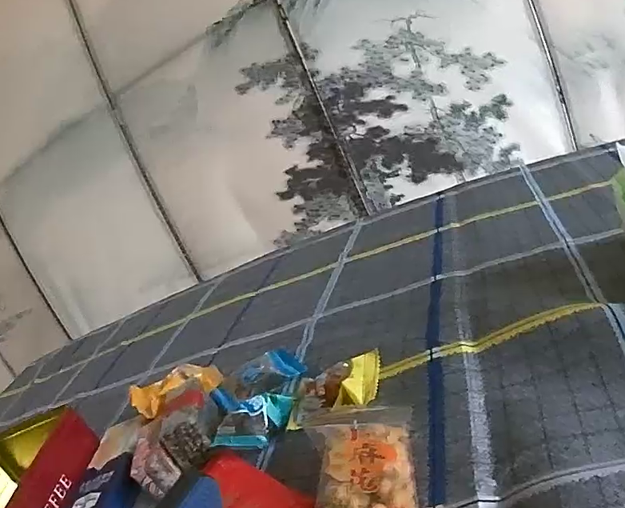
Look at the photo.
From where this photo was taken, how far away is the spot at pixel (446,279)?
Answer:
366 mm.
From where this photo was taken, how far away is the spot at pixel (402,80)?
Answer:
974 mm.
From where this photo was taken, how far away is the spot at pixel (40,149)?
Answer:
1191 mm.
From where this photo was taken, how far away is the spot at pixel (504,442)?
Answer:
194 mm.
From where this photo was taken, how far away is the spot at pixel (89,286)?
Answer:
1316 mm.
